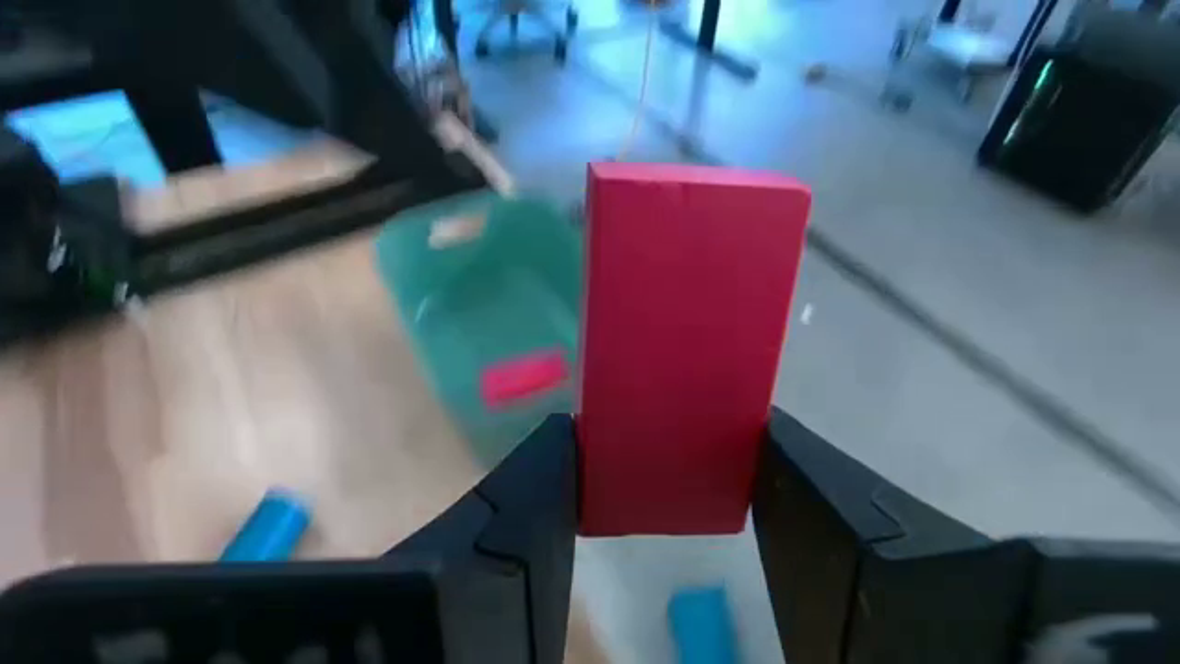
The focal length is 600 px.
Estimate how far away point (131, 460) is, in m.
0.389
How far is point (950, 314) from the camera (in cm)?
181.9
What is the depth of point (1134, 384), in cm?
166.0
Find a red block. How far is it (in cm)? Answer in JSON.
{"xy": [694, 231], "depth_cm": 8.1}
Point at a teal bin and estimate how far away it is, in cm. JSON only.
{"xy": [485, 292], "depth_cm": 51.4}
